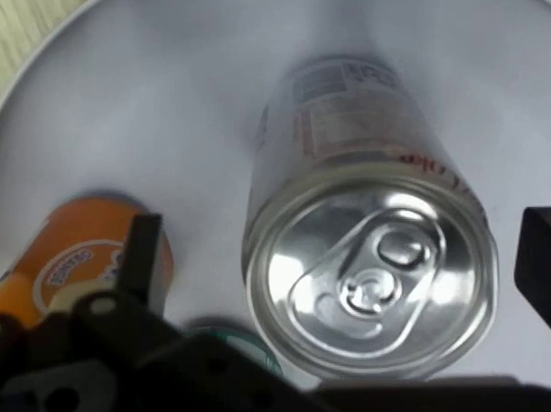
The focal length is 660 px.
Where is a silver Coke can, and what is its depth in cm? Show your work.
Position in the image: (369, 248)
Opposite edges: (247, 218), (484, 218)
Apparent span = 484 - 247 = 237 px
Physical span ≈ 5.0 cm
Distance from the camera = focal length × physical span / apparent span = 660 × 5.0 / 237 = 13.9 cm
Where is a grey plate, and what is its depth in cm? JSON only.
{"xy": [128, 110], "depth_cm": 24.3}
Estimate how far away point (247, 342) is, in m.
0.268
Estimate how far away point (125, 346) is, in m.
0.100
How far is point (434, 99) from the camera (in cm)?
23.1
